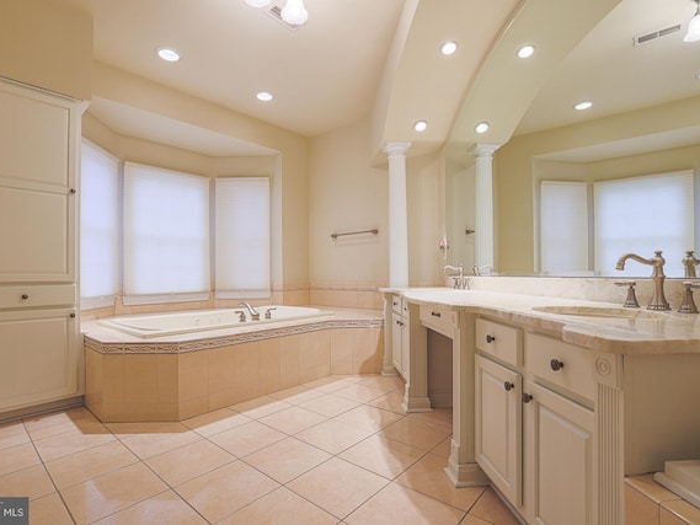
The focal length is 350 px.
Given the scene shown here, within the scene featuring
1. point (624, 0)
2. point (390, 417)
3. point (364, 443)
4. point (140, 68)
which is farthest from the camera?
point (140, 68)

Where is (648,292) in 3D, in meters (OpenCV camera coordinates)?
(1.10, 0.11, 1.34)

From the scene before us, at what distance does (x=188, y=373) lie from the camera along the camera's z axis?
85.7 inches

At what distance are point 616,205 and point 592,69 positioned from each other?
658 mm

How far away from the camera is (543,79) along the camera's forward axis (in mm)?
1923

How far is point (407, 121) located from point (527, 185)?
49.7 inches

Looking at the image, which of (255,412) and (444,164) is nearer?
(255,412)

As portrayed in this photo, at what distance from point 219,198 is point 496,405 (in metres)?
3.61

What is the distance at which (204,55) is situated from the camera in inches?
106

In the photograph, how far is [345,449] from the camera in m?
1.84

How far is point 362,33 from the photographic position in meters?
2.53

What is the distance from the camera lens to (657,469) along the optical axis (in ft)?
2.63

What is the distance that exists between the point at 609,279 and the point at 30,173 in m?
3.18

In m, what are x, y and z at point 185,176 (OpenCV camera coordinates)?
(-1.82, -0.95, 3.78)

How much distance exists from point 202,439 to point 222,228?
260cm

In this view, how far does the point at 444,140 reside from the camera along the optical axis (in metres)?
3.07

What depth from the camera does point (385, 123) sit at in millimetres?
2904

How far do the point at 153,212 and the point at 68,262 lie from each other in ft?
4.62

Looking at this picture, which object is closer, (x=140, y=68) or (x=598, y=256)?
(x=598, y=256)

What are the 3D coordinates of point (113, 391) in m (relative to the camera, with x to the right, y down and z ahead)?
(-1.46, 0.80, 2.10)

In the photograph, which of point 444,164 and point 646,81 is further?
point 444,164

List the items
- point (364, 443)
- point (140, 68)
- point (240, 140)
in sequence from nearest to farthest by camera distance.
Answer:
point (364, 443) → point (140, 68) → point (240, 140)

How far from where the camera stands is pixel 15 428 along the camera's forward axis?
2.00 meters
